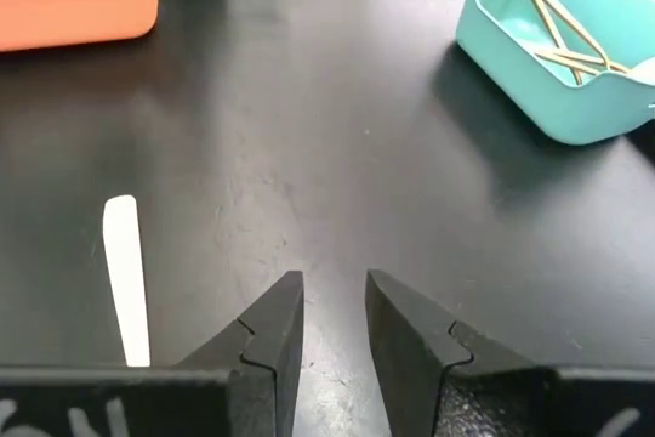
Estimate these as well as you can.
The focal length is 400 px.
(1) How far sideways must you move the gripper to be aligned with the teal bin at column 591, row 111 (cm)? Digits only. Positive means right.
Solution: 23.1
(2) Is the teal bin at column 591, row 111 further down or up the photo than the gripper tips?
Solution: up
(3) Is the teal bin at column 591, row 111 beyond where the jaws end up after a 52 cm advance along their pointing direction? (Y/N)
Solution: N
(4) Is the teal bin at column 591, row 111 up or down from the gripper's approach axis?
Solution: up
